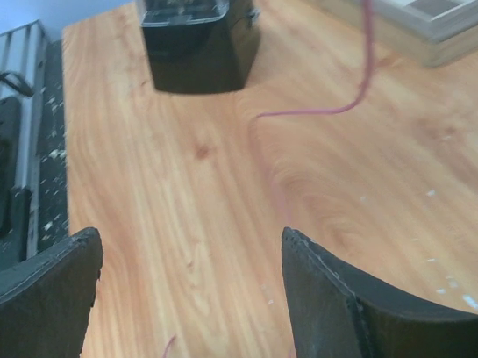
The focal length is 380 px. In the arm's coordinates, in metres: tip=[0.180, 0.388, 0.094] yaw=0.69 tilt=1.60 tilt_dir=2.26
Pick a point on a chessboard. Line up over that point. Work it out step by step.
Chessboard: pixel (453, 17)
Spot straight below the gripper: (227, 322)
Offset right in the image ≈ 0.197 m
Offset up in the image ≈ 0.217 m
Image right, in the arm's axes = (cos(yaw), sin(yaw)) = (cos(0.69), sin(0.69)) = (0.771, 0.637)
Image up, in the arm's axes = (-sin(yaw), cos(yaw)) = (-0.637, 0.771)
Move = offset right × image right + offset up × image up = 0.197 × (0.771, 0.637) + 0.217 × (-0.637, 0.771) = (0.014, 0.293) m
Target = tip + move = (0.180, 0.388) + (0.014, 0.293) = (0.194, 0.681) m
Length of the move = √(0.014² + 0.293²) = 0.293 m
Lined up before moving (within 0.02 m)? 0.293 ≥ 0.02, so no
